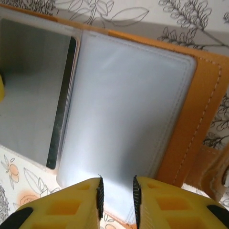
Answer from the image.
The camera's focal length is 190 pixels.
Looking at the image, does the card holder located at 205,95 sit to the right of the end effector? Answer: Yep
